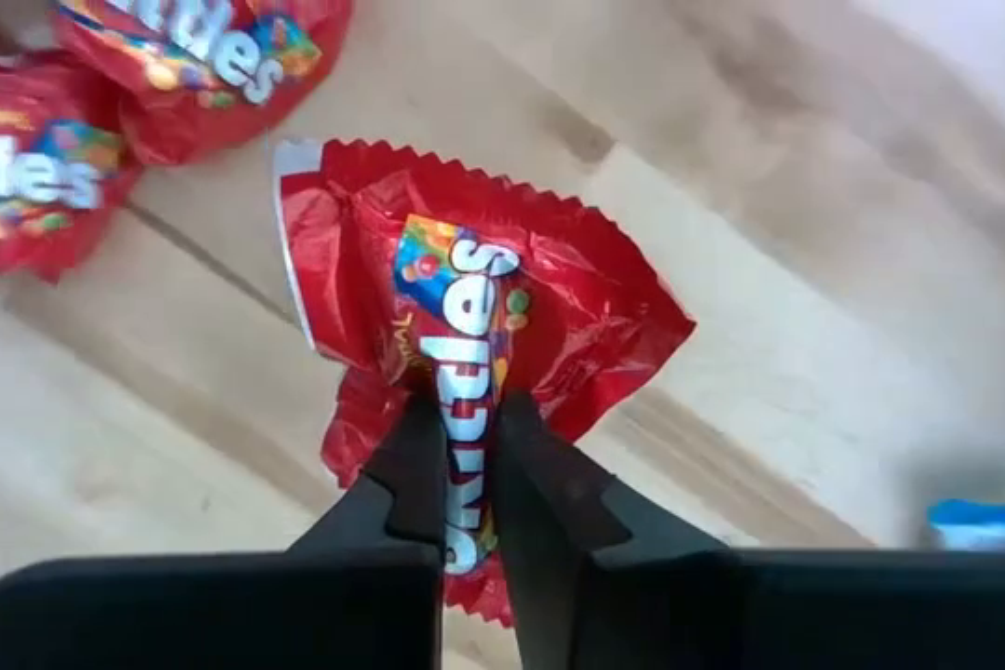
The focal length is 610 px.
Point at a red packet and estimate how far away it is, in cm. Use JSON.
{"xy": [479, 291], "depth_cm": 9.6}
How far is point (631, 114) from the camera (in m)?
0.149
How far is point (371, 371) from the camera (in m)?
0.105
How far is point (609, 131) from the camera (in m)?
0.150
